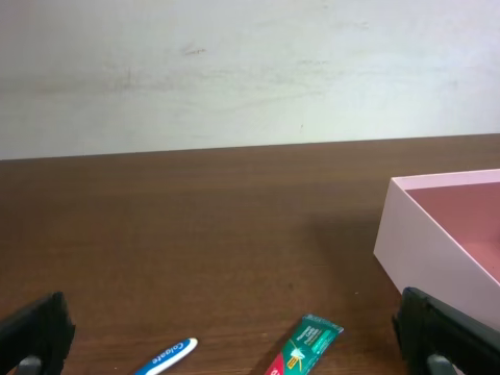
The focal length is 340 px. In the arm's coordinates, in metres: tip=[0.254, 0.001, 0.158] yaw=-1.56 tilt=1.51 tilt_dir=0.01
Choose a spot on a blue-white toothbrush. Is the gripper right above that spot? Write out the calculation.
Blue-white toothbrush: at (167, 357)
Going straight down, the gripper lands: below the picture
Offset right in the picture ≈ -0.056 m
Offset up in the picture ≈ 0.092 m
Picture right, in the arm's axes = (cos(yaw), sin(yaw)) = (cos(-1.56), sin(-1.56)) = (0.011, -1.000)
Picture up, in the arm's axes = (-sin(yaw), cos(yaw)) = (1.000, 0.011)
Move = offset right × picture right + offset up × picture up = -0.056 × (0.011, -1.000) + 0.092 × (1.000, 0.011) = (0.091, 0.057) m
Target = tip + move = (0.254, 0.001) + (0.091, 0.057) = (0.345, 0.058) m
Length of the move = √(0.091² + 0.057²) = 0.107 m
Lined up (within 0.02 m)? 0.107 ≥ 0.02, so no
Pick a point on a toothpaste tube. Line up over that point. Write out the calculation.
Toothpaste tube: at (303, 347)
Going straight down, the gripper lands: below the picture
Offset right in the picture ≈ 0.047 m
Offset up in the picture ≈ 0.096 m
Picture right, in the arm's axes = (cos(yaw), sin(yaw)) = (cos(-1.56), sin(-1.56)) = (0.011, -1.000)
Picture up, in the arm's axes = (-sin(yaw), cos(yaw)) = (1.000, 0.011)
Move = offset right × picture right + offset up × picture up = 0.047 × (0.011, -1.000) + 0.096 × (1.000, 0.011) = (0.097, -0.046) m
Target = tip + move = (0.254, 0.001) + (0.097, -0.046) = (0.351, -0.045) m
Length of the move = √(0.097² + (-0.046)²) = 0.107 m
Lined up already (within 0.02 m)? 0.107 ≥ 0.02, so no
